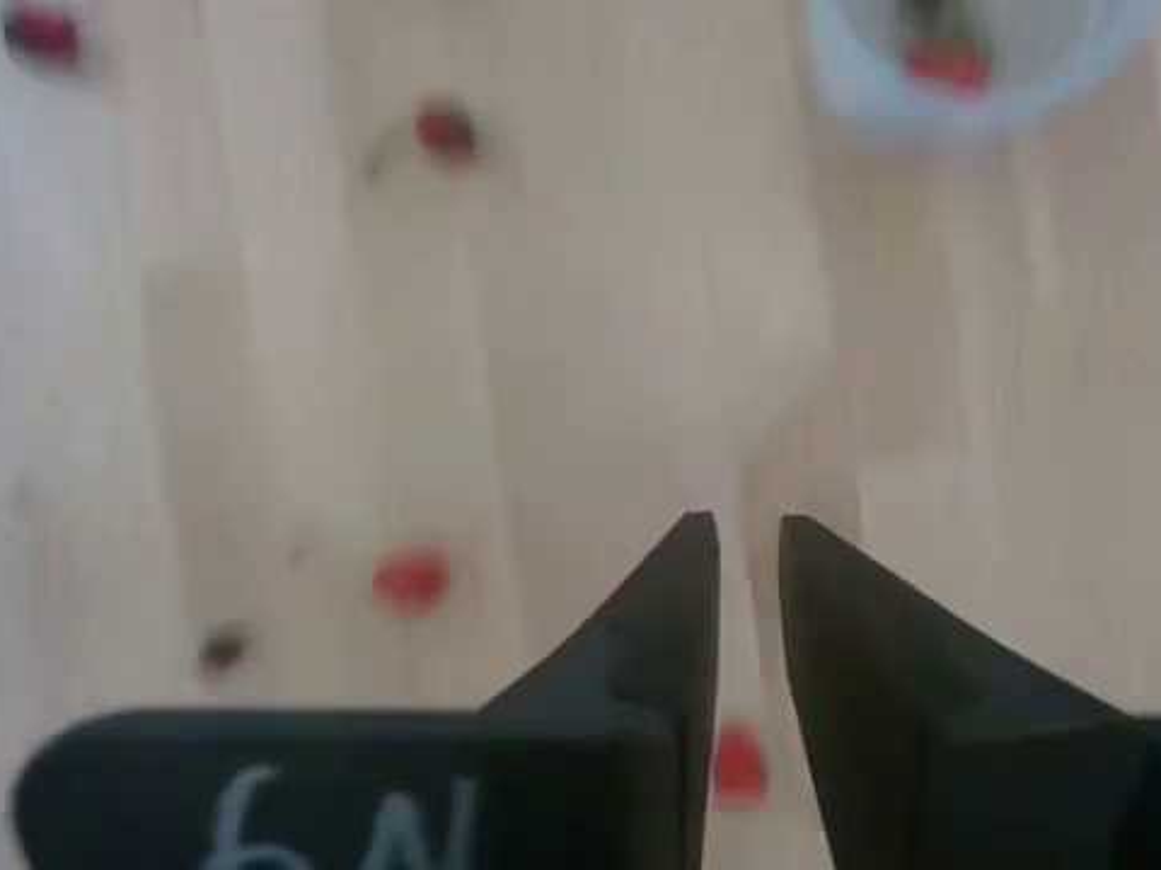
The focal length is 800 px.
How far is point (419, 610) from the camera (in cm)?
32.0
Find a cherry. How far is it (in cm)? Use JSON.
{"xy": [738, 762], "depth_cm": 31.5}
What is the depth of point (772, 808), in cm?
31.5
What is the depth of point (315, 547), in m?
0.32
